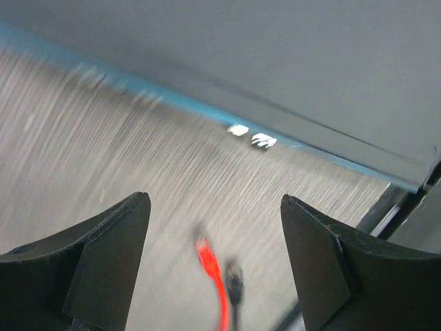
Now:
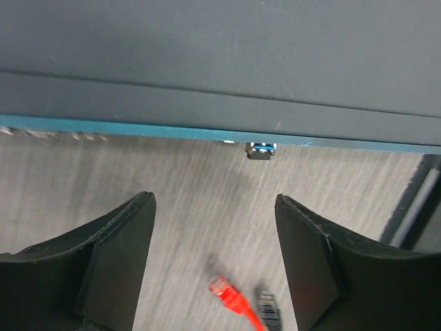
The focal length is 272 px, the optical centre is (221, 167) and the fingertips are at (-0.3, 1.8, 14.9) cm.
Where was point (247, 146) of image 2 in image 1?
[249, 138]
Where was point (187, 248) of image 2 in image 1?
[183, 211]
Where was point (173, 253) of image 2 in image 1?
[172, 212]
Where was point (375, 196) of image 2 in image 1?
[342, 212]
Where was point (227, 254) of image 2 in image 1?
[213, 226]
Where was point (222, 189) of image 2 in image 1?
[223, 170]
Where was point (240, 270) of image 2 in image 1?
[220, 242]
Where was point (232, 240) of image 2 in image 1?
[220, 215]
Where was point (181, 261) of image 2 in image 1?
[176, 220]
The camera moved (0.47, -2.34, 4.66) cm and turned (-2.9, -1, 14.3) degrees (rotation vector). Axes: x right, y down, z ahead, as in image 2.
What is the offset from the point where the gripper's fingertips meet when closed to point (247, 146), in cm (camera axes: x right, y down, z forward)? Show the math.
In image 1: (249, 138)
Lens distortion: small
With the camera's turn undone = (249, 138) rotated by (2.9, 1, -14.3) degrees = (244, 117)
Shift in y = 117 - 146 = -29 px
Pixels from centre = 117 - 167 = -50 px
Depth = (focal length · move down - pixels from centre · move ahead) / shift = (272 · (-2.34) - (-50) · 4.66) / (-29) = (-636.48 - (-233)) / (-29) = -403.48 / (-29) = 13.9 cm
Right of the camera = (x - centre x) · depth / focal length = (247 - 221) · 13.9 / 272 = 1.3 cm
Down from the camera = (y - centre y) · depth / focal length = (146 - 167) · 13.9 / 272 = -1.1 cm
From the fingertips = (right, down, depth) - fingertips = (1.3, -1.1, 13.9) - (-0.3, 1.8, 14.9) = (1.6, -2.9, -1.0) cm
Between the fingers? no
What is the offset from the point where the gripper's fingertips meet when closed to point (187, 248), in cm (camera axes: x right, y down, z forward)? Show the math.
In image 1: (183, 211)
Lens distortion: small
With the camera's turn undone = (183, 211) rotated by (2.9, 1, -14.3) degrees = (198, 204)
Shift in y = 204 - 248 = -44 px
Pixels from centre = 204 - 167 = 37 px
Depth = (focal length · move down - pixels from centre · move ahead) / shift = (272 · (-2.34) - 37 · 4.66) / (-44) = (-636.48 - 172.42) / (-44) = -808.9 / (-44) = 18.4 cm
Right of the camera = (x - centre x) · depth / focal length = (187 - 221) · 18.4 / 272 = -2.3 cm
Down from the camera = (y - centre y) · depth / focal length = (248 - 167) · 18.4 / 272 = 5.5 cm
From the fingertips = (right, down, depth) - fingertips = (-2.3, 5.5, 18.4) - (-0.3, 1.8, 14.9) = (-2.0, 3.7, 3.5) cm
Between the fingers? no
